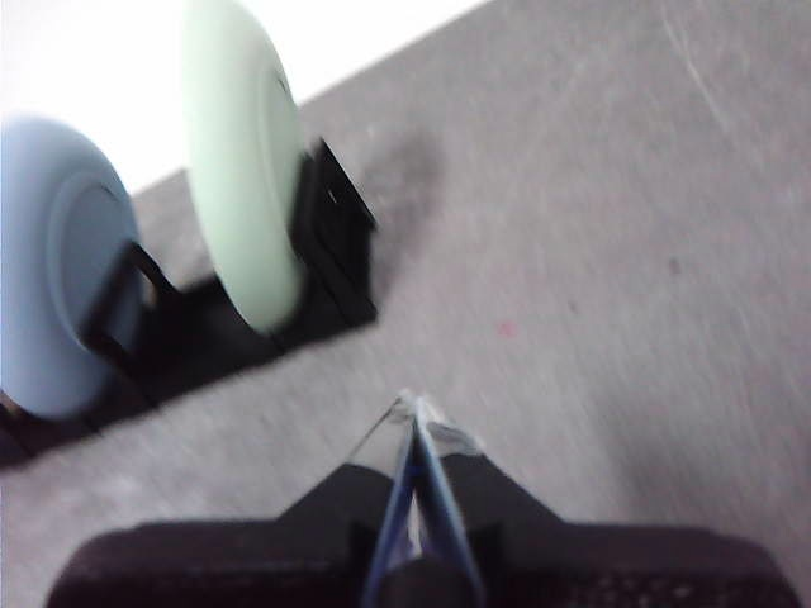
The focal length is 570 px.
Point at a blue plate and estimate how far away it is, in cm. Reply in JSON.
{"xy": [57, 266], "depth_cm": 35.0}
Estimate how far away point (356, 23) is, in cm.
70.0
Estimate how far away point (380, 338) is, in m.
0.359
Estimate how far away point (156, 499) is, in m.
0.349
